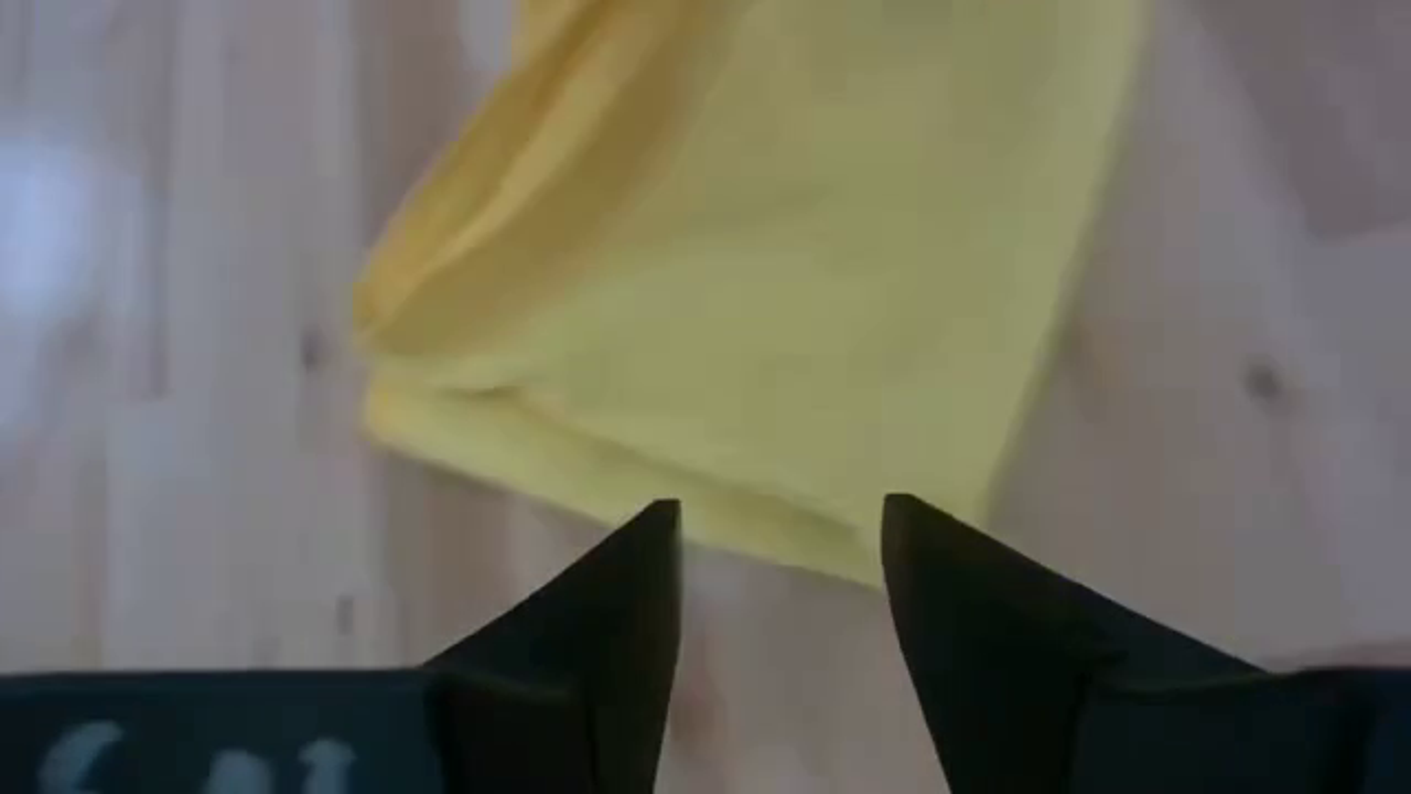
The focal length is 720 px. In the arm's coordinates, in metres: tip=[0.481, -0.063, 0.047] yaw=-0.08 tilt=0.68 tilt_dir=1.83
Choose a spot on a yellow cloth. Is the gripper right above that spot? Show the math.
Yellow cloth: at (713, 290)
Going straight down, the gripper lands at: (814, 550)
Error right in the picture ≈ -0.020 m
Error up in the picture ≈ 0.059 m
Picture right, in the arm's axes = (cos(yaw), sin(yaw)) = (cos(-0.08), sin(-0.08)) = (0.997, -0.080)
Picture up, in the arm's axes = (-sin(yaw), cos(yaw)) = (0.080, 0.997)
Move = error right × picture right + error up × picture up = -0.020 × (0.997, -0.080) + 0.059 × (0.080, 0.997) = (-0.015, 0.060) m
New position = tip + move = (0.481, -0.063) + (-0.015, 0.060) = (0.466, -0.003) m
Distance to move = √((-0.015)² + 0.060²) = 0.062 m
Lined up (within 0.02 m)? 0.062 ≥ 0.02, so no
